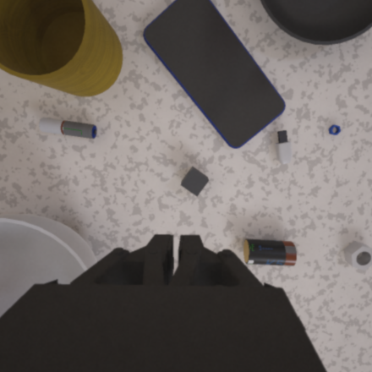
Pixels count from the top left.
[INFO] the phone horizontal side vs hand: right
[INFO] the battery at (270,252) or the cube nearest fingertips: the cube
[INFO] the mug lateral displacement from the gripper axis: left: 13.2cm
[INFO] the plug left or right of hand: right
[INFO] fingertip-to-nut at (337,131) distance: 21.6cm
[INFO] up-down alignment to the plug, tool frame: up: 4.4cm
